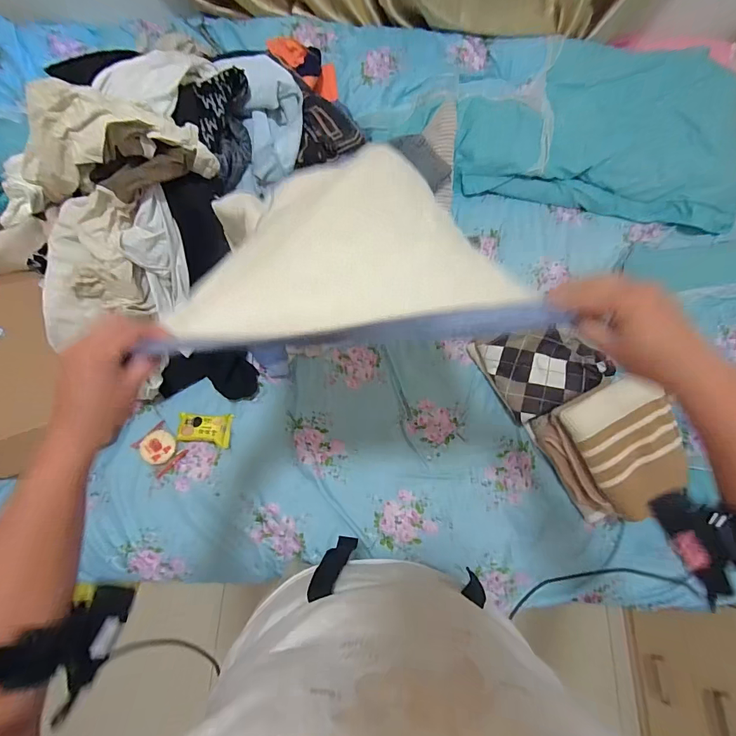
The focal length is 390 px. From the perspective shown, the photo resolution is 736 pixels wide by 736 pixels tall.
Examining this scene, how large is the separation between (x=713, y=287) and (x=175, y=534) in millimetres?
1283

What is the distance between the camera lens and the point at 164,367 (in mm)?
875

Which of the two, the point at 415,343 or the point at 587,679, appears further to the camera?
the point at 587,679

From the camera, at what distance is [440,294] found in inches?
15.21

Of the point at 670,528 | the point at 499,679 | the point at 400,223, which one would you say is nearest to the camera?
the point at 499,679

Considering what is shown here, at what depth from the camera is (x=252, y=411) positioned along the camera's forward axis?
34.93 inches

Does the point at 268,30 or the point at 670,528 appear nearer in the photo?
the point at 670,528

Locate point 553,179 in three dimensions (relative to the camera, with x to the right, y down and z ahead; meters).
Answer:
(0.493, -0.499, 1.025)

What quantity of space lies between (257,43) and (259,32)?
0.114ft

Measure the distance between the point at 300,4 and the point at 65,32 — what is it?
0.627m

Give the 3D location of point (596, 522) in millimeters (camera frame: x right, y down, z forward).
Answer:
(470, 317, 793)

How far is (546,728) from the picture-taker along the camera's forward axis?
21.0 centimetres

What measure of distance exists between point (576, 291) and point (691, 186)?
98.3 centimetres

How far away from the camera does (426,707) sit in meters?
0.220

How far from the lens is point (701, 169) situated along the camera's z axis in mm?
926

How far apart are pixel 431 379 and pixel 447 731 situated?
751 millimetres

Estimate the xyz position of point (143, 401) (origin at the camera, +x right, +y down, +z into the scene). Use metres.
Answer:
(-0.508, 0.077, 0.873)

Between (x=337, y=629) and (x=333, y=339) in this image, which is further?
(x=333, y=339)

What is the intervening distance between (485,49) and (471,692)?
1.376 meters

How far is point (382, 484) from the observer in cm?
84.1

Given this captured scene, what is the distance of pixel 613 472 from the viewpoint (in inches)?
27.81

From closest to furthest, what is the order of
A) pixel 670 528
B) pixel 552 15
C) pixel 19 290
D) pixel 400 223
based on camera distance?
pixel 670 528 < pixel 400 223 < pixel 19 290 < pixel 552 15

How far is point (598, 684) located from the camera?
1067 mm
